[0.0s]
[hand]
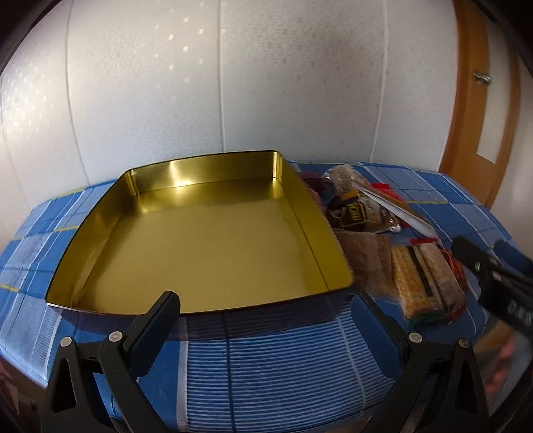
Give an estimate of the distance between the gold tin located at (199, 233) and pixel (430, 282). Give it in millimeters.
about 277 mm
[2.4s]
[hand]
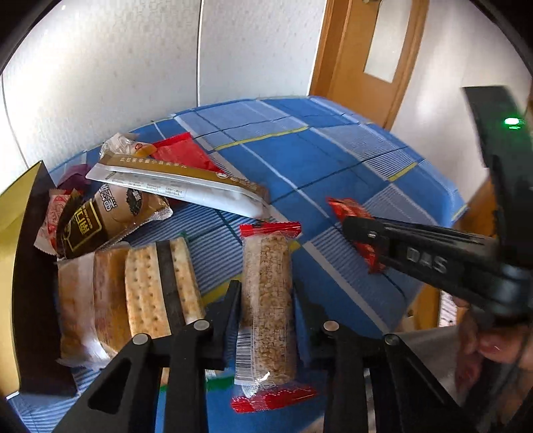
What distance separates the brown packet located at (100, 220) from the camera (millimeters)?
about 124 mm
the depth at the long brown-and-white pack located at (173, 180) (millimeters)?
about 151 mm
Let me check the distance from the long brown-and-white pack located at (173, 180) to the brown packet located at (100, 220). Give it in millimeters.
about 71 mm
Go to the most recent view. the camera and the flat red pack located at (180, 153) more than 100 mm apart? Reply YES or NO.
YES
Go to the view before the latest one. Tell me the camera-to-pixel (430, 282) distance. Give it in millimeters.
about 162 mm
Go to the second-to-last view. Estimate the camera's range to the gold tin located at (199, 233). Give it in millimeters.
about 245 mm
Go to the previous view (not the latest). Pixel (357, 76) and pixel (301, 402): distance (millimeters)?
about 576 mm
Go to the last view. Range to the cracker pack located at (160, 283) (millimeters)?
about 109 mm
